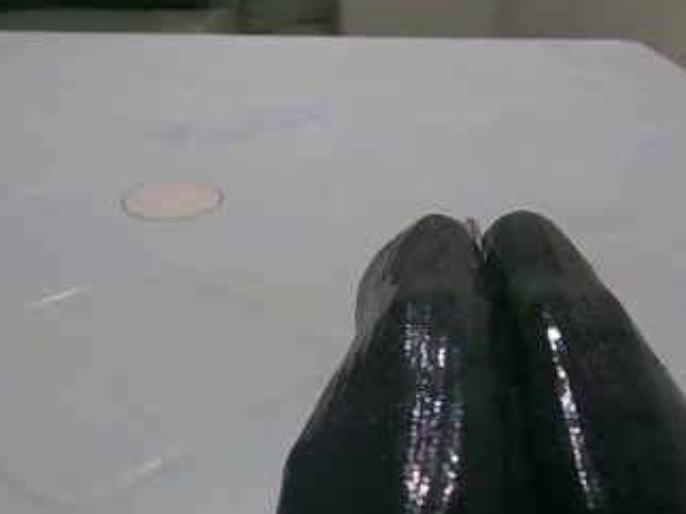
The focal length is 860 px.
* **the point at <281, 164> range from camera:** 49.3 centimeters
* **the point at <177, 313> camera depth:** 34.7 centimeters
* **the point at <86, 455> depth (from camera):** 27.0 centimeters
* **the point at <532, 381> vs the point at <43, 398> nearer:** the point at <532, 381>
* **the point at <398, 255> depth value:** 8.8 centimeters
* **the point at <627, 451> depth from viewpoint:** 6.3 centimeters
* **Distance (the point at <43, 398>, the point at <532, 381>):** 25.7 centimeters
